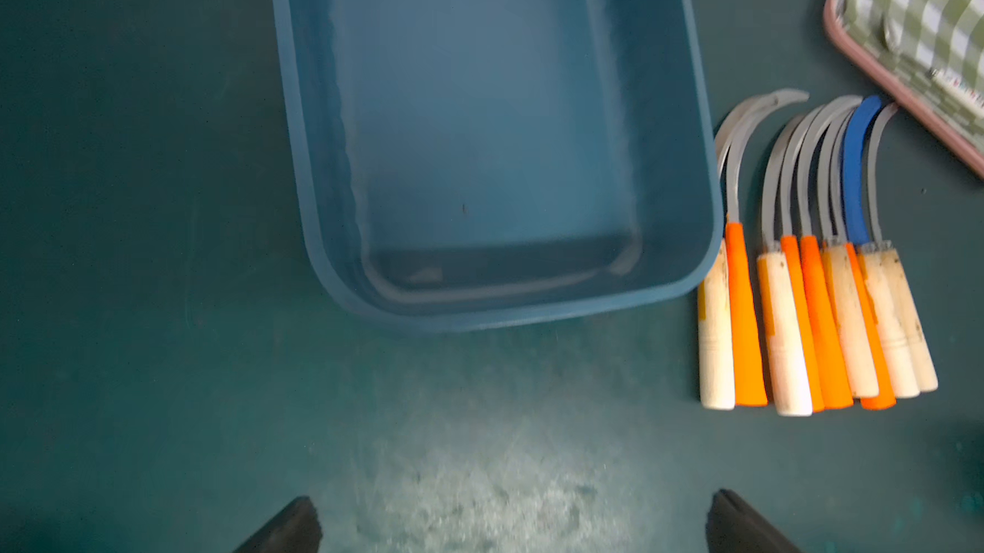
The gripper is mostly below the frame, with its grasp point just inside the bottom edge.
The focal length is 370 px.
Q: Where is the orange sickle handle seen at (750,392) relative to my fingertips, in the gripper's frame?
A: Right 202 millimeters, down 100 millimeters, forward 181 millimeters.
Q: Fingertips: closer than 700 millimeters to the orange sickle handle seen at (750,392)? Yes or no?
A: Yes.
